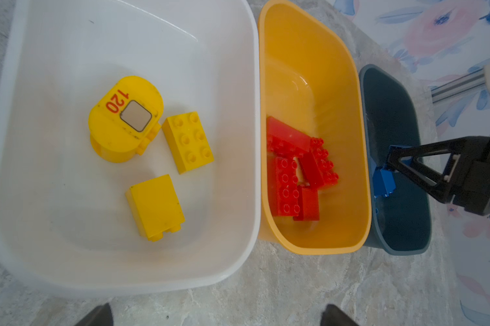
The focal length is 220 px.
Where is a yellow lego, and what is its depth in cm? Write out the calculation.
Pixel: (152, 198)
Edges: (146, 181), (164, 231)
Apparent span = √((164 - 146)² + (231 - 181)²) = 53 px
Physical span ≈ 3.9 cm
Depth = focal length · physical span / apparent span = 220 · 3.9 / 53 = 16.2 cm
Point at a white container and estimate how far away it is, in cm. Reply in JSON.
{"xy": [59, 228], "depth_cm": 16.2}
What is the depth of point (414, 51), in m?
0.525
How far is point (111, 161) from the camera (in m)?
0.186
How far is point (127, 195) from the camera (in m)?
0.178
